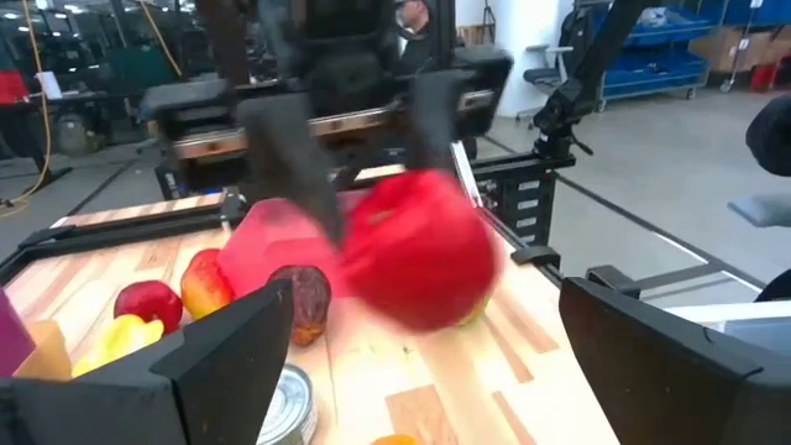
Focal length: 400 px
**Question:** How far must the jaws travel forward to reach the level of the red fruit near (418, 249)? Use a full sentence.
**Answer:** Along the gripper's pointing direction, the red fruit near (418, 249) lies ahead of the fingertips by 3.0 cm.

